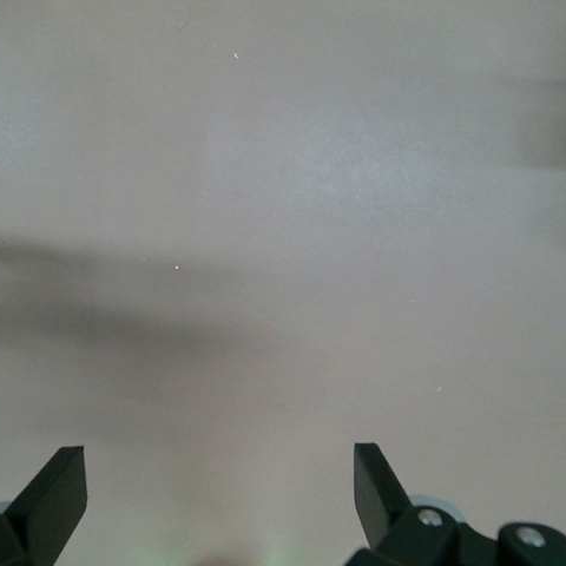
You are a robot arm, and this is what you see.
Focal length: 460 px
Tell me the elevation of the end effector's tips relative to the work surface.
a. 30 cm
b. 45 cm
b. 45 cm
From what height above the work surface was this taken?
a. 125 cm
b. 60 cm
b. 60 cm
